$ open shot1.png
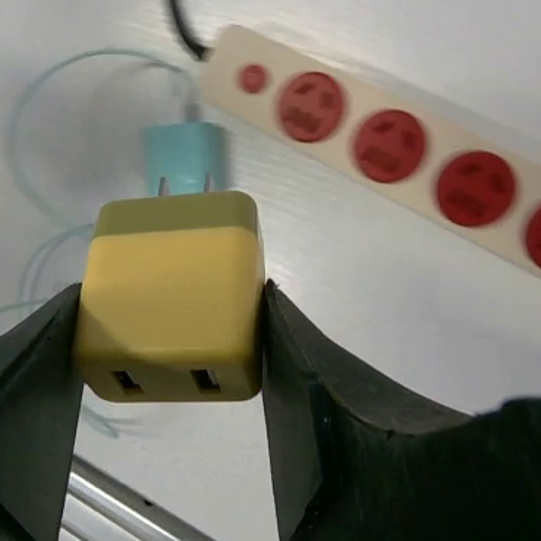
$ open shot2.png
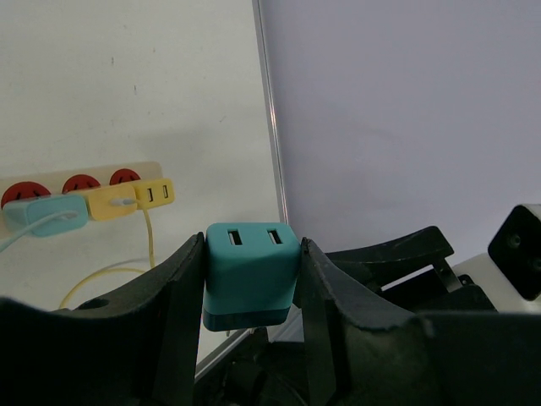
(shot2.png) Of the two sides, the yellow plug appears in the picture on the left.
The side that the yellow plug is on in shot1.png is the left.
